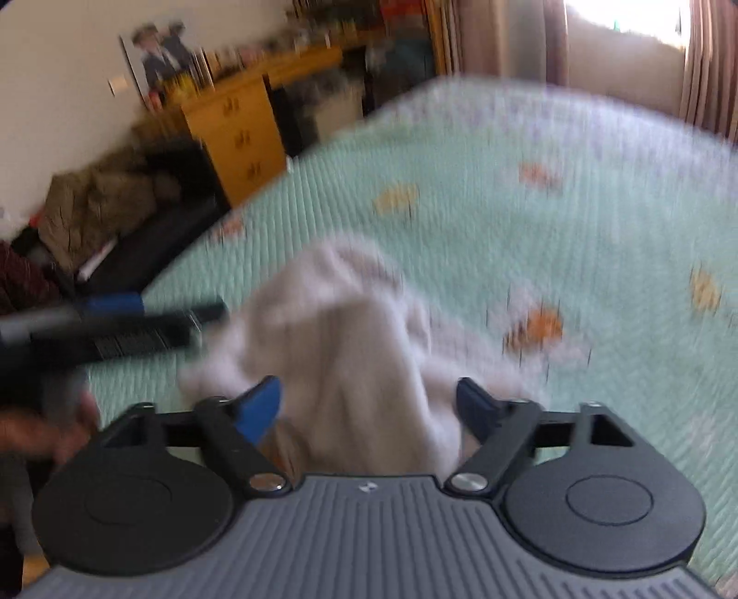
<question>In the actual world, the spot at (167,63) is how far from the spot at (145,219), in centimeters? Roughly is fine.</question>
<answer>90 cm</answer>
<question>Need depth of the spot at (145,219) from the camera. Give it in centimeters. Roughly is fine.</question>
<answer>105 cm</answer>
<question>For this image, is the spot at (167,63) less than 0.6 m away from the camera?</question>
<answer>No</answer>
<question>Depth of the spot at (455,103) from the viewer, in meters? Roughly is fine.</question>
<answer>0.97 m</answer>
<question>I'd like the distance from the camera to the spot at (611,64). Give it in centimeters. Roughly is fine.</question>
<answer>130 cm</answer>
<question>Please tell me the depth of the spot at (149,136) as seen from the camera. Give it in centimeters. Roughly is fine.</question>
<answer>117 cm</answer>
